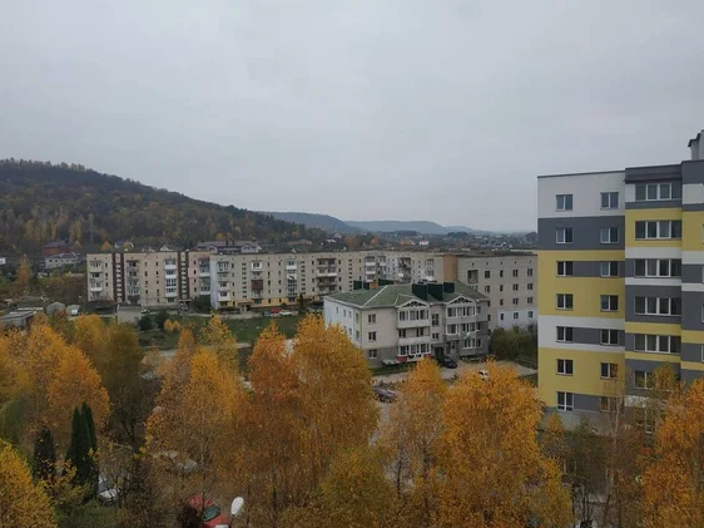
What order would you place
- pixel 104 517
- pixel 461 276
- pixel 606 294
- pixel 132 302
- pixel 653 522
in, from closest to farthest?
pixel 653 522 < pixel 104 517 < pixel 606 294 < pixel 461 276 < pixel 132 302

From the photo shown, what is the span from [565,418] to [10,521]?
1713 cm

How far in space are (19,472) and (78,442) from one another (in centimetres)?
614

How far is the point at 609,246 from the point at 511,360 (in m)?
18.6

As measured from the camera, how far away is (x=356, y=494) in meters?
9.00

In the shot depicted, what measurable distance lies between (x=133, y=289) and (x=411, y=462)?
59.3 metres

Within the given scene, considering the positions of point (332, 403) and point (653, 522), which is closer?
point (653, 522)

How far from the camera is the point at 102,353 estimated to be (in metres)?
25.1

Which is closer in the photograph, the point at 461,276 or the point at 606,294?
the point at 606,294

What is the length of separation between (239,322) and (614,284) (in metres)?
41.0

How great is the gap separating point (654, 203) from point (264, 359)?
13308mm

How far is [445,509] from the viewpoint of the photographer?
10296mm

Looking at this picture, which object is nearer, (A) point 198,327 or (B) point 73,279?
(A) point 198,327

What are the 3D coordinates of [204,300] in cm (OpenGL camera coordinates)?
(-1701, -421, -6299)

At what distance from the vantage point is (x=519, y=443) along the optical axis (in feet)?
33.8

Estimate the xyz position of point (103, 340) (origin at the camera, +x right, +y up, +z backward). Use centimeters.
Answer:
(-1207, -371, -2641)

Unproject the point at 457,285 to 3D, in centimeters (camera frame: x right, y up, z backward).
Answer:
(760, -154, -3944)

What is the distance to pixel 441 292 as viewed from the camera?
37.5 m

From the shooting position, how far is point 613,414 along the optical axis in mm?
16458

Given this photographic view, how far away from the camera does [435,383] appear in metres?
15.4

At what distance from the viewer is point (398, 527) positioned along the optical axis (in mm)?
9517

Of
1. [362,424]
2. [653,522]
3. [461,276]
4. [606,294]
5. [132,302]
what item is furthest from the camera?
[132,302]

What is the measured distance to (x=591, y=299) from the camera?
63.9 ft
